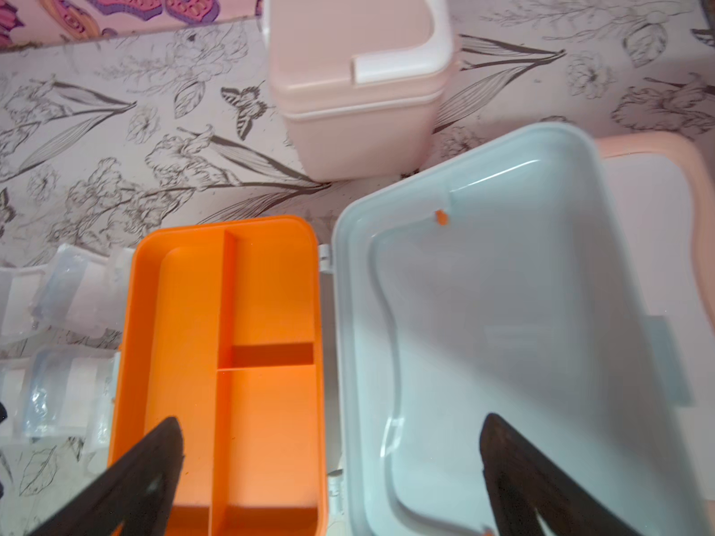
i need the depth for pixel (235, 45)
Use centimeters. 44.9 cm.
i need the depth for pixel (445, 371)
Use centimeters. 19.2 cm.
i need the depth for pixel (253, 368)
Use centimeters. 23.2 cm.
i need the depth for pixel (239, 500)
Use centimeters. 21.5 cm.
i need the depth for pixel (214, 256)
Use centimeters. 25.2 cm.
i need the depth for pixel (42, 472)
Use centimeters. 32.3 cm.
